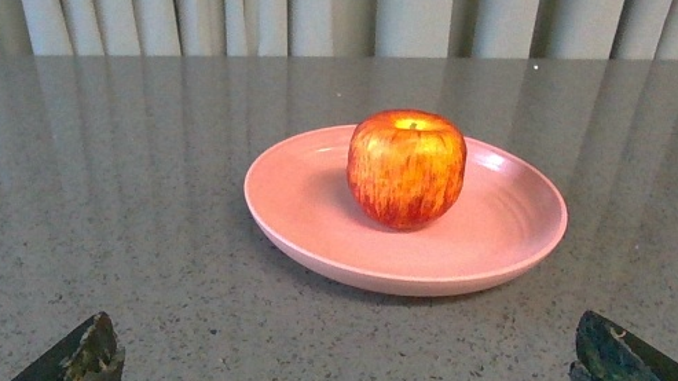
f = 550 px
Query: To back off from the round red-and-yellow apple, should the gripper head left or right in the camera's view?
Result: Left
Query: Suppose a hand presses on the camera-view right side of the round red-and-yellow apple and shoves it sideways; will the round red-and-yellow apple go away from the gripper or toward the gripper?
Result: Toward the gripper
